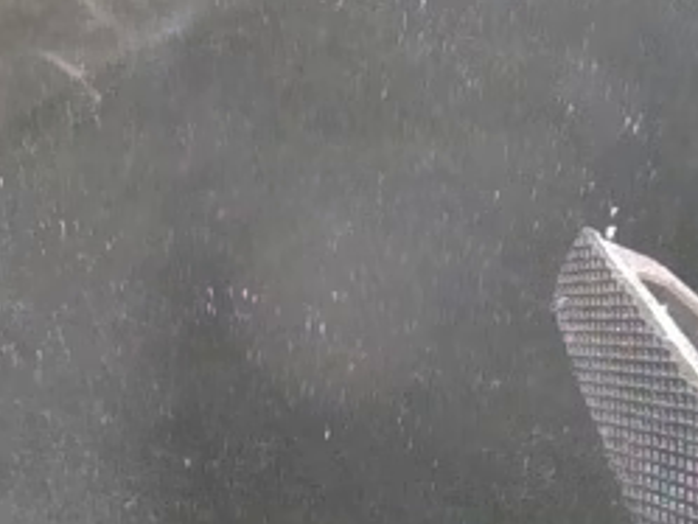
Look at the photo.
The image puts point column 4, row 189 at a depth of 19.6 cm.
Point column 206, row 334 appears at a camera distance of 19.1 cm.
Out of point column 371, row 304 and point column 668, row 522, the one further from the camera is point column 371, row 304.
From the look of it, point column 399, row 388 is 19.5 cm from the camera.
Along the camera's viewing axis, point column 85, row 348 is 18.4 cm out.
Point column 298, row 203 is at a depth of 20.9 cm.
